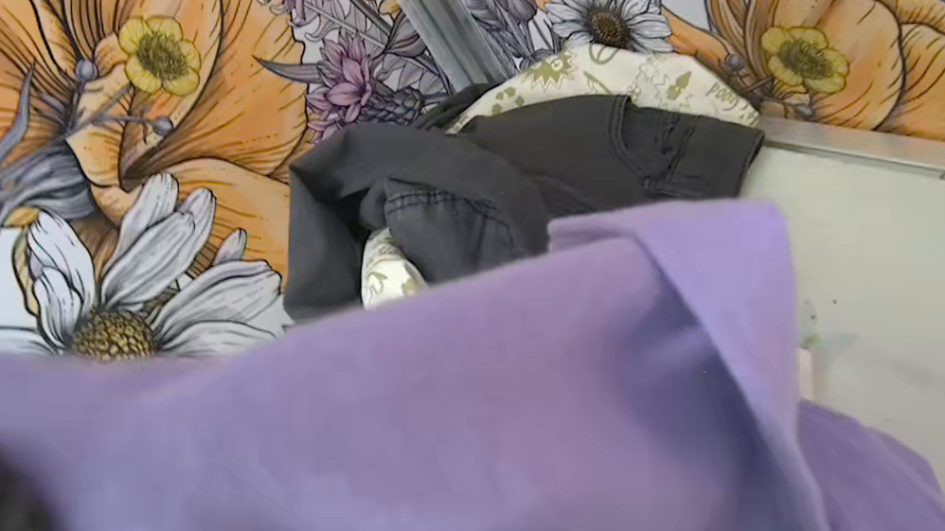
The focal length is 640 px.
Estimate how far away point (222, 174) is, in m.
0.575
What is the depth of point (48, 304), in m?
0.510
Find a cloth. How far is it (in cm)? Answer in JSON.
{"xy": [462, 197], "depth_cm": 39.3}
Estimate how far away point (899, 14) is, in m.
0.384
